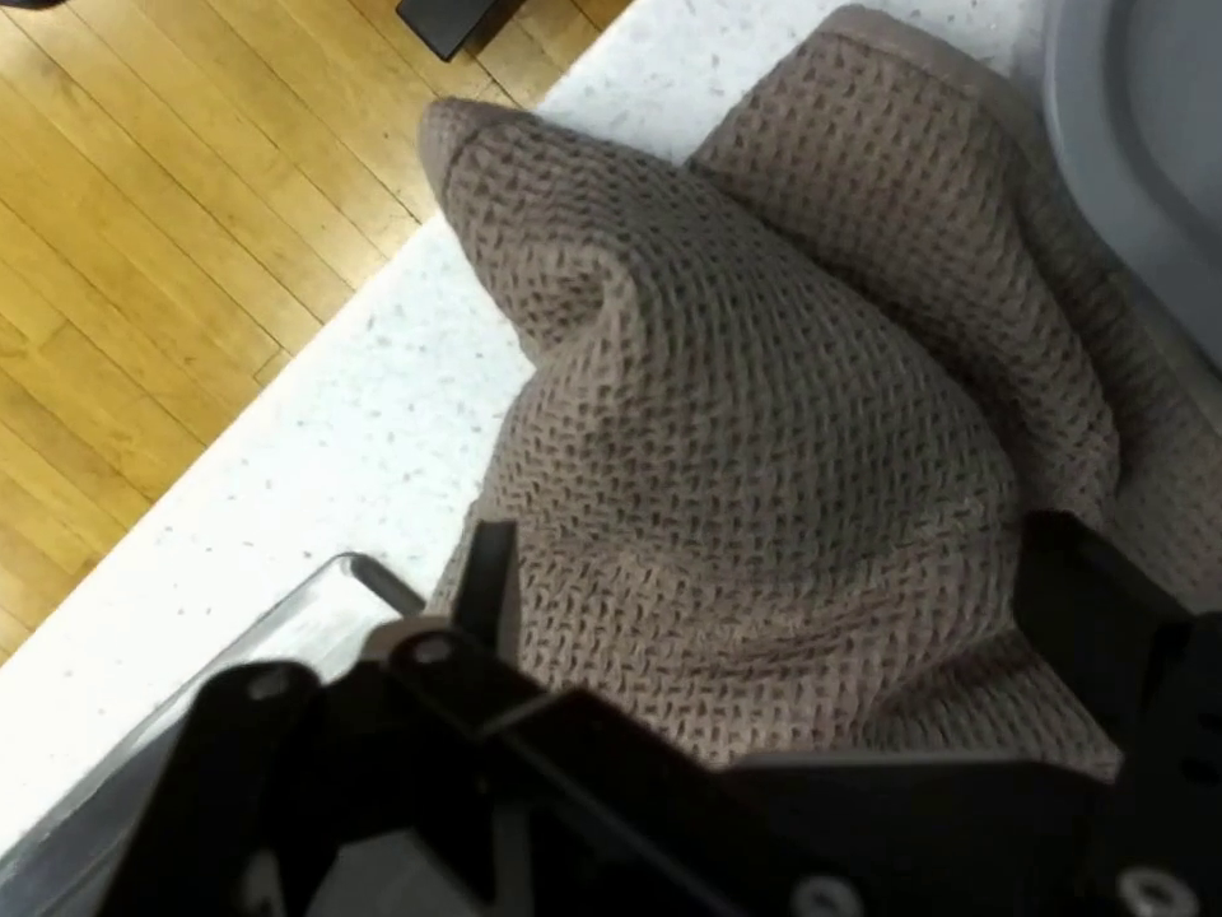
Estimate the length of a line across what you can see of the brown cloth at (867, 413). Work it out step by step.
Real span ≈ 15.8 cm
Endpoints: (476, 504), (1177, 342)
Span in the image = √((1177 − 476)² + (504 − 342)²) = 719 px
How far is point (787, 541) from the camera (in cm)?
17.6
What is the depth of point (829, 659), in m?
0.180
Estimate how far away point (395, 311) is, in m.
0.225
